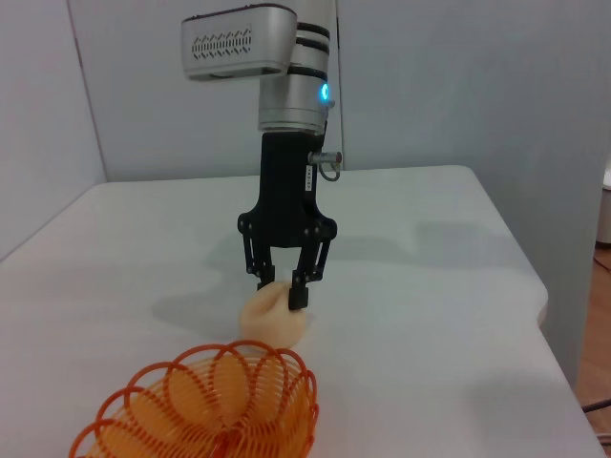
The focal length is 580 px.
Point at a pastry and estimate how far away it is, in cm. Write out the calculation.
Location: (271, 320)
Endpoints: (240, 315), (305, 315)
Span in the image = 305 - 240 = 65 px
Physical span ≈ 5.6 cm
Distance = focal length * physical span / span in the image = 580 * 5.6 / 65 = 50.0 cm
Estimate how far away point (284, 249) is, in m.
0.66
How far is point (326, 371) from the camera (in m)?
0.45
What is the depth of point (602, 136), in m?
0.82
